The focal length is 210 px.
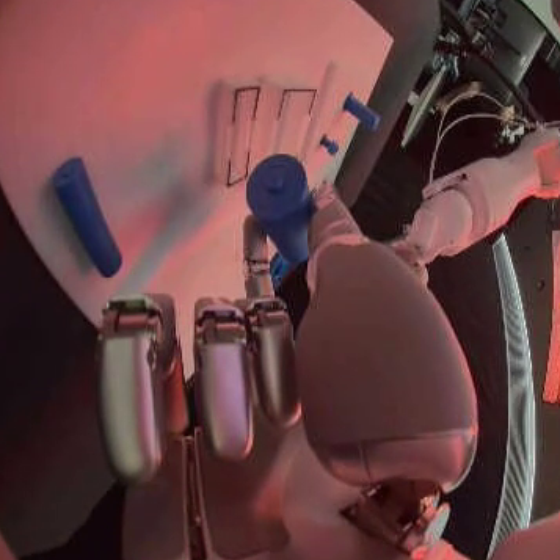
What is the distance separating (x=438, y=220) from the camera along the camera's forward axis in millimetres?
270

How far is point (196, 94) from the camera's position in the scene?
9.2 cm

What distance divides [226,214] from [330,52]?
0.149 m

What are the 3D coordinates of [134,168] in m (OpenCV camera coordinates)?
(-0.076, -0.045, 0.089)

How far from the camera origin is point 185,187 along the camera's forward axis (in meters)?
0.125

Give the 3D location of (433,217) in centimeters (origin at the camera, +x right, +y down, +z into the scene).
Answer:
(24.4, -8.1, 27.3)

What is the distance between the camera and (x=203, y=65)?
8.3 cm

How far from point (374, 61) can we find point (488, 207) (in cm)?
26.9

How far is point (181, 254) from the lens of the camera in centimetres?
15.7

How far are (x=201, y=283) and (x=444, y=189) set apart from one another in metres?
0.391

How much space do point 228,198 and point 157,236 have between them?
0.063m

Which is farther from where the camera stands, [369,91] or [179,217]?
[369,91]

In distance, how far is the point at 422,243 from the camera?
0.911ft

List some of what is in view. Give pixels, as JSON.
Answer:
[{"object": "blue bar", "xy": [85, 210]}]

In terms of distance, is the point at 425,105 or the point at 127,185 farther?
the point at 425,105

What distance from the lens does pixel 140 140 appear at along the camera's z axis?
3.26 inches

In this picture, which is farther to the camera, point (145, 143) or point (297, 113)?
point (297, 113)

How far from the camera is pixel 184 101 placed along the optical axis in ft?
0.292
